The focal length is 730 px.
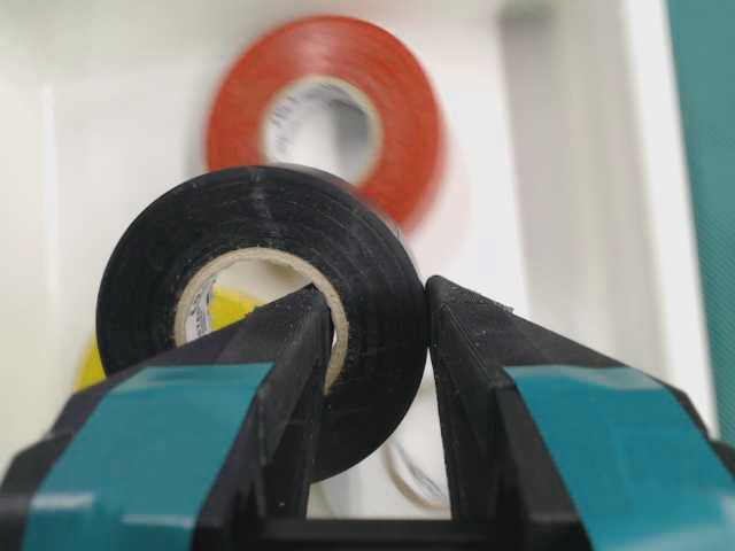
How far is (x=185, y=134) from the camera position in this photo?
251 mm

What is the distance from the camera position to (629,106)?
0.610 ft

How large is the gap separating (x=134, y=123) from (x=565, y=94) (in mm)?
144

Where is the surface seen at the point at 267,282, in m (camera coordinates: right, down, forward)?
(-0.028, 0.009, 0.234)

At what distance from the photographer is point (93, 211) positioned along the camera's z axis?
0.839 feet

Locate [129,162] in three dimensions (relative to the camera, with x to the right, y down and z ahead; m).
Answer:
(-0.078, -0.032, 0.255)

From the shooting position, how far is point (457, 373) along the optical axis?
0.386 ft

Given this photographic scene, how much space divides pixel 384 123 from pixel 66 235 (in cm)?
11.9

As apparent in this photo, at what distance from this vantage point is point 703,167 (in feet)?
0.702

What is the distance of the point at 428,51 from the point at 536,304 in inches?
3.43

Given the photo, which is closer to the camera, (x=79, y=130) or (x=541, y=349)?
(x=541, y=349)

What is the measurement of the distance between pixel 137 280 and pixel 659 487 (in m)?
0.102

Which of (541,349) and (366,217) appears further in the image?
(366,217)

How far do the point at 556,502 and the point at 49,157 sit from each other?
0.238 meters

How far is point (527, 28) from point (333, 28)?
61 millimetres

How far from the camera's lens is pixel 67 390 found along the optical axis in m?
0.250

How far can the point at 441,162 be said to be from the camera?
22.1 cm

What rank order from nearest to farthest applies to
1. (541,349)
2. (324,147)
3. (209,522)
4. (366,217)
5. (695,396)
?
(209,522) → (541,349) → (366,217) → (695,396) → (324,147)

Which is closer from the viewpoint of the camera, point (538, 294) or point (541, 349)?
point (541, 349)

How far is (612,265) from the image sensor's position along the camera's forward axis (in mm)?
198

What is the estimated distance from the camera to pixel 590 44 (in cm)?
21.0

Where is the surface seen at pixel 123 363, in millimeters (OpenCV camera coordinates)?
(-46, 21, 145)

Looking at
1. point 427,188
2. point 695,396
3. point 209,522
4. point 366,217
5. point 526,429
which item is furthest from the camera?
point 427,188
